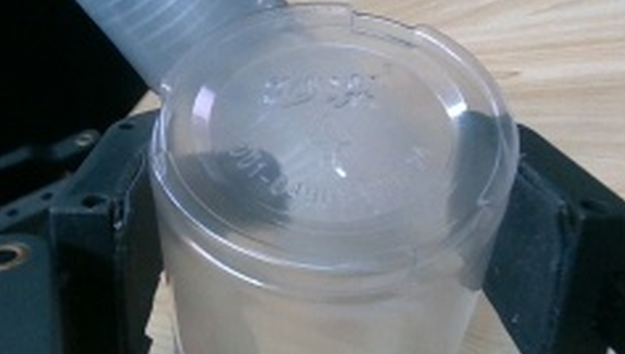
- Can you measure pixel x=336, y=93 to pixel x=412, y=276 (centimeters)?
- The distance from pixel x=336, y=93 to pixel x=412, y=276 is 3.0 cm.
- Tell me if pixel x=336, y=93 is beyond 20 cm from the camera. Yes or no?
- No
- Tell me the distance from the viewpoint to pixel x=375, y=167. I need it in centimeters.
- The distance between the lens and pixel x=375, y=167 is 8.2 cm.
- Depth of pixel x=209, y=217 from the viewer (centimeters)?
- The distance from the camera to pixel x=209, y=217 is 7.4 cm.
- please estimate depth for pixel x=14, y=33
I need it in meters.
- The camera sees pixel x=14, y=33 at a depth of 1.029 m.
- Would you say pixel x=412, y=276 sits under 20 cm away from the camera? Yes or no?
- Yes
